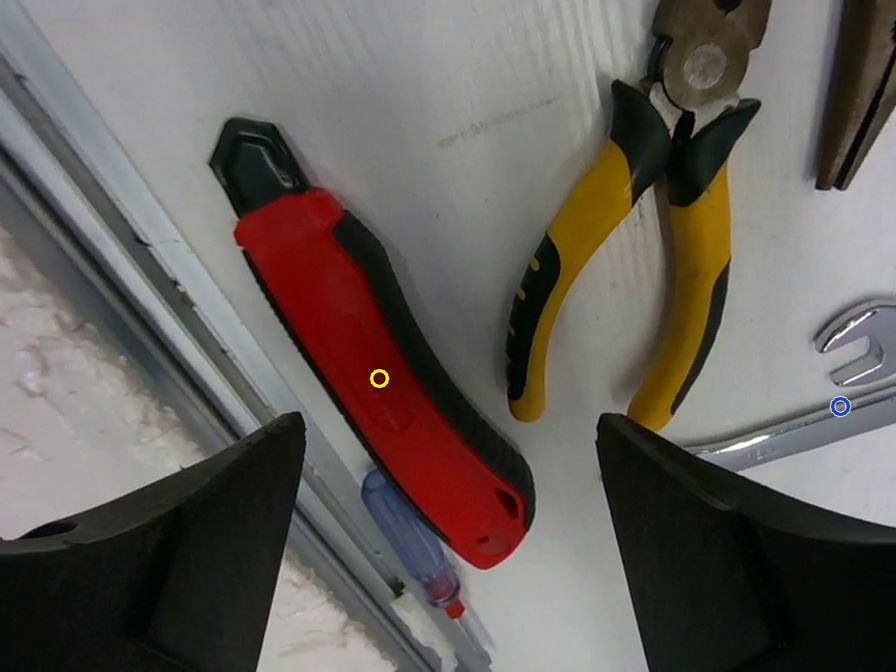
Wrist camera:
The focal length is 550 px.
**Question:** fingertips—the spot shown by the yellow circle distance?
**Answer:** 2.3 cm, roughly.

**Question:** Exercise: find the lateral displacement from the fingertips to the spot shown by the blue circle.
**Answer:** Just about 13.2 cm right.

